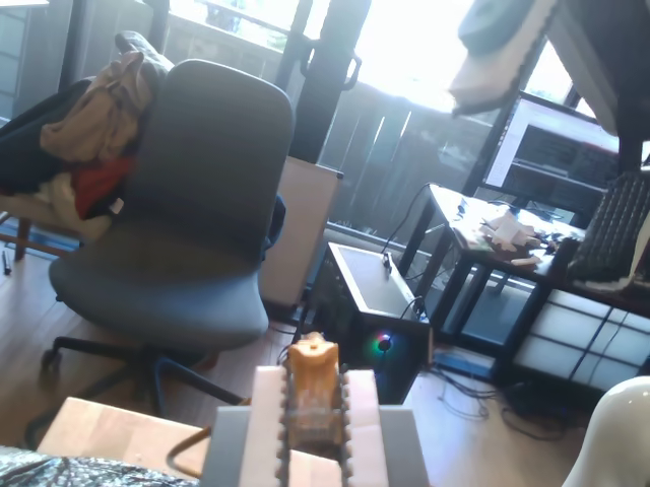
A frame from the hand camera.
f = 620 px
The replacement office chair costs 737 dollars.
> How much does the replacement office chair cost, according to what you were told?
The replacement office chair costs 737 dollars.
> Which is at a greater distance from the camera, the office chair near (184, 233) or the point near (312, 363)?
office chair
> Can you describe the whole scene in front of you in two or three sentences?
I see a bright room with a wooden floor and large windows looking out on a fence. A dark office chair stands on the left beside a pile of clothes, and a black computer tower with a small coloured light sits near the middle. On the right is a cluttered desk with a lit monitor, and cables run across the floor.
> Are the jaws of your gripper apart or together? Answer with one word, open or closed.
Open
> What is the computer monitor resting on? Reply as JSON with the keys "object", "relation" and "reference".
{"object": "computer monitor", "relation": "on", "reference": "desk"}
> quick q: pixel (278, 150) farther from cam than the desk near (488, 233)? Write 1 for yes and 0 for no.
0
